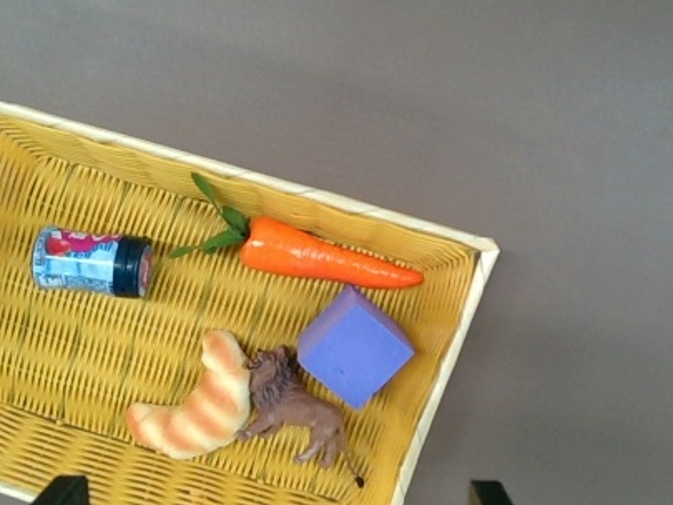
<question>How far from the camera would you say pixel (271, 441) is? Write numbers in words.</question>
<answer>fifty-three centimetres</answer>
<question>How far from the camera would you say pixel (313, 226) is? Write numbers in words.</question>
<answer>forty-nine centimetres</answer>
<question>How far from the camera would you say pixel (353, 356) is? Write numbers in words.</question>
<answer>forty-six centimetres</answer>
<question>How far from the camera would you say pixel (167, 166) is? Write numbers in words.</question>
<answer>forty-five centimetres</answer>
